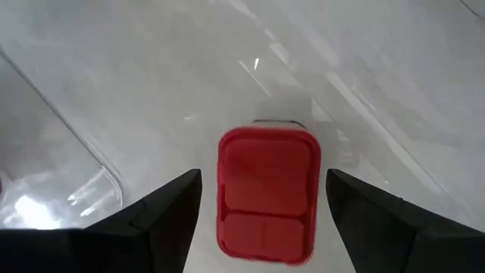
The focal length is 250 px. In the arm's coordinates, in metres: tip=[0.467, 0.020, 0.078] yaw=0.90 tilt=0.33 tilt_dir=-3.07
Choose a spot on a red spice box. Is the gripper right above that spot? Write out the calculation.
Red spice box: pixel (268, 192)
Going straight down, the gripper lands at: (266, 181)
Offset right in the image ≈ 0.001 m
Offset up in the image ≈ -0.004 m
Image right, in the arm's axes = (cos(yaw), sin(yaw)) = (cos(0.90), sin(0.90)) = (0.622, 0.783)
Image up, in the arm's axes = (-sin(yaw), cos(yaw)) = (-0.783, 0.622)
Move = offset right * image right + offset up * image up = 0.001 * (0.622, 0.783) + (-0.004) * (-0.783, 0.622) = (0.004, -0.002) m
Goal = tip + move = (0.467, 0.020) + (0.004, -0.002) = (0.471, 0.018) m
Length of the move = sqrt(0.004^2 + (-0.002)^2) = 0.004 m
Lined up (within 0.02 m)? 0.004 < 0.02, so yes
